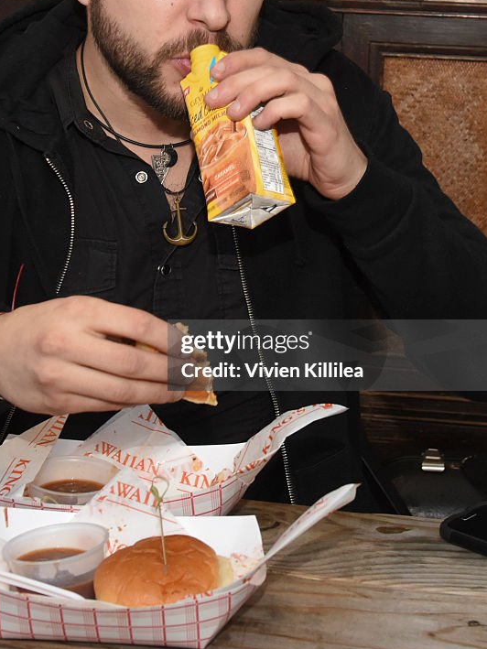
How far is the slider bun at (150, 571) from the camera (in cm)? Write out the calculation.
Opposite edges: (93, 581), (221, 565)
True size ~ 10.0 cm
Size in pixels = sqrt((221 - 93)**2 + (581 - 565)**2) = 129 px
Focal length ~ 990 px
Depth = focal length * true size / size in pixels = 990 * 10.0 / 129 = 76.7 cm
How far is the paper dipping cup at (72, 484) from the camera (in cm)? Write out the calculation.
Opposite edges: (28, 494), (117, 469)
True size ~ 8.5 cm
Size in pixels = sqrt((117 - 28)**2 + (494 - 469)**2) = 92 px
Depth = focal length * true size / size in pixels = 990 * 8.5 / 92 = 91.5 cm
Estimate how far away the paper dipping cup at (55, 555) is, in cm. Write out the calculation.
Opposite edges: (2, 555), (106, 555)
True size ~ 8.2 cm
Size in pixels = 106 - 2 = 104 px
Depth = focal length * true size / size in pixels = 990 * 8.2 / 104 = 78.1 cm
